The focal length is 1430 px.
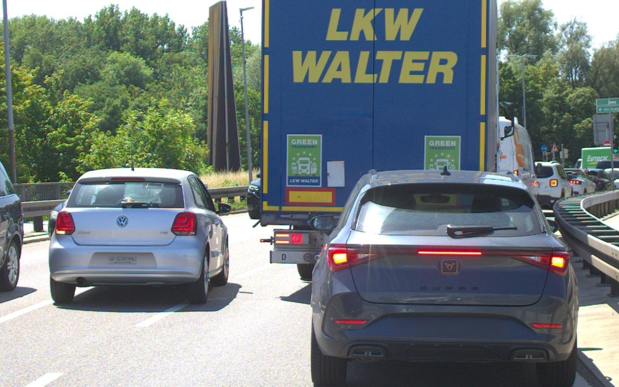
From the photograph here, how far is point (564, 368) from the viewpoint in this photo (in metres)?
9.07

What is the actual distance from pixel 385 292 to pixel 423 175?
3.73 feet

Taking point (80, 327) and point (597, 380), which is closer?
point (597, 380)

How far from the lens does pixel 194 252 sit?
14710 mm

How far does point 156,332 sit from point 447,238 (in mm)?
4577

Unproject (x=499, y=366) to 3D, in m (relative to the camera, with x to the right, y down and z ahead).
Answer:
(1.14, 1.03, 8.63)

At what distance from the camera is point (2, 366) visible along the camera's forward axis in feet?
34.2

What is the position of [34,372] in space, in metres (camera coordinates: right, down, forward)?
(-1.96, 1.27, 10.16)

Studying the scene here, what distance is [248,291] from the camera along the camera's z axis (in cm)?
1673

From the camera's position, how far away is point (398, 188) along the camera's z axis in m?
9.02

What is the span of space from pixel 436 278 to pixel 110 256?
662 cm

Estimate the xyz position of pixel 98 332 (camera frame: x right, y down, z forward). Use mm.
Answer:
(-1862, 1219, 12639)

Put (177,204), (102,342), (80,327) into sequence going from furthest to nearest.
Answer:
(177,204) → (80,327) → (102,342)

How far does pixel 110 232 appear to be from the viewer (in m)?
14.7

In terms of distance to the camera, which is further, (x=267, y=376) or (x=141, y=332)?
(x=141, y=332)

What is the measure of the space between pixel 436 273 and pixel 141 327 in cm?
500

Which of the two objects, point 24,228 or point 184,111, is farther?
point 184,111

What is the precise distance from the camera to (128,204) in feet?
47.9

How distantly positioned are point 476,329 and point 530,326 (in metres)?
0.33

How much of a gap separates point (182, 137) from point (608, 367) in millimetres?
39359

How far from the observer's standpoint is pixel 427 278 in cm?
858

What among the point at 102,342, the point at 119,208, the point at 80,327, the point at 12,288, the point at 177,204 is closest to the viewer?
the point at 102,342

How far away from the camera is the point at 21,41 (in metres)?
37.3
